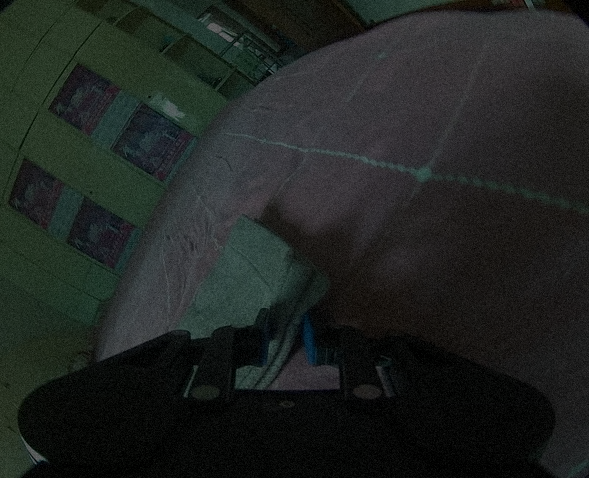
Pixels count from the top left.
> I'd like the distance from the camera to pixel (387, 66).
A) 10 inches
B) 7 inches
A
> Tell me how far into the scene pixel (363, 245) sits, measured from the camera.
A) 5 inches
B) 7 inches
B
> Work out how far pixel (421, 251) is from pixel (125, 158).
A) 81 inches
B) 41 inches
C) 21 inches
A
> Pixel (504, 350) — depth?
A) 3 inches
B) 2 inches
A
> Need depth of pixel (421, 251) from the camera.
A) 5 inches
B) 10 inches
A
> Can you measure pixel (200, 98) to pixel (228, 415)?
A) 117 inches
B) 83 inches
B
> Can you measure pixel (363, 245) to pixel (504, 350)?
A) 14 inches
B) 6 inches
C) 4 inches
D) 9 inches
C
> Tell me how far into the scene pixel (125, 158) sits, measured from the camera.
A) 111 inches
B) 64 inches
B
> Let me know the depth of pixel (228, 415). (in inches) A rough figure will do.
2 inches
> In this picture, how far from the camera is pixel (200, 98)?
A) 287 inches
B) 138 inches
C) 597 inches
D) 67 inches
D
